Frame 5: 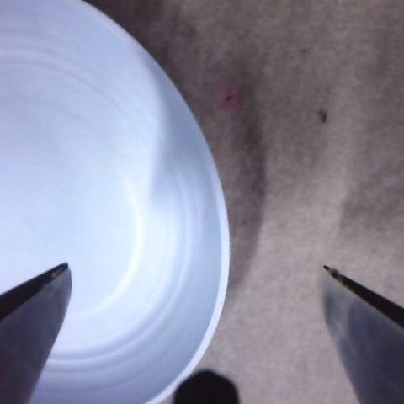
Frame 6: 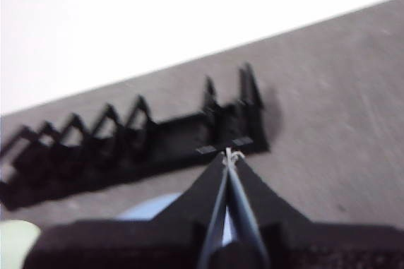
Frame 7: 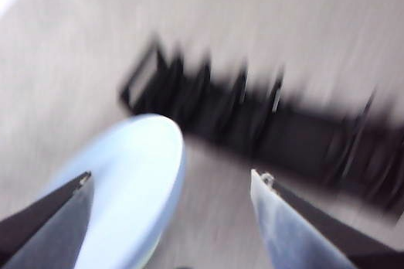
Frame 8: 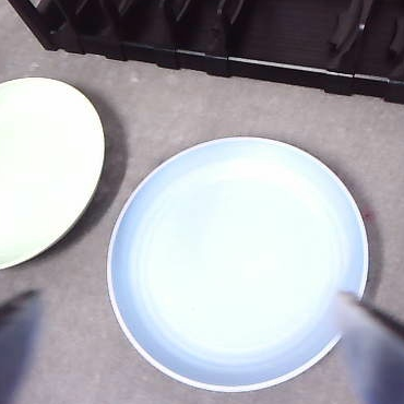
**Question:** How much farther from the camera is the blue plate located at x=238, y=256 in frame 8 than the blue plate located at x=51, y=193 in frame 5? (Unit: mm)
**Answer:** 212 mm

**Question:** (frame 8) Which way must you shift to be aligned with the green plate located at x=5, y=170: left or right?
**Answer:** left

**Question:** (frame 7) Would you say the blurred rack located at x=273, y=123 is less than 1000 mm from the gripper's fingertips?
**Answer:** yes

